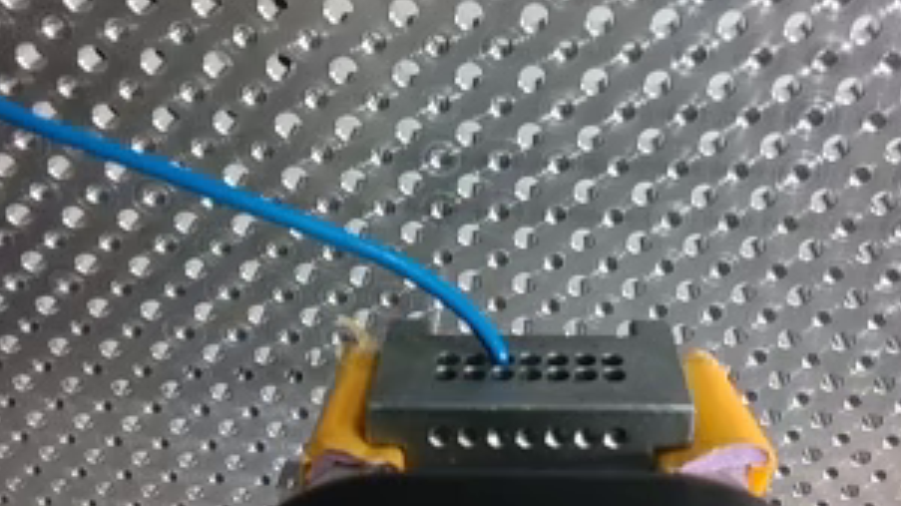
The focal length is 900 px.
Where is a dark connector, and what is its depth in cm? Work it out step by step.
Position in the image: (531, 381)
Opposite edges: (366, 393), (689, 393)
Span in the image = 689 - 366 = 323 px
Actual span ~ 4.1 cm
Distance = focal length * actual span / span in the image = 900 * 4.1 / 323 = 11.4 cm
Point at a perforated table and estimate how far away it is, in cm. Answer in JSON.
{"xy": [779, 88], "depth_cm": 28.6}
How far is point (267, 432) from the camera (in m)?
0.375
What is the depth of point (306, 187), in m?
0.311
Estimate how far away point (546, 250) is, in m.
0.321
